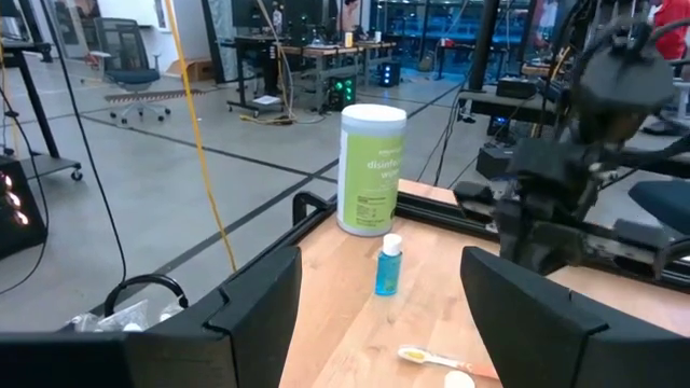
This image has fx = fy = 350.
[INFO] the small bottle at <391, 252> left/right of gripper: Right.
[INFO] the toothbrush at <415, 355> left/right of gripper: Right.
[INFO] up-down alignment to the toothbrush at <415, 355>, tool frame: 25.2 cm down.
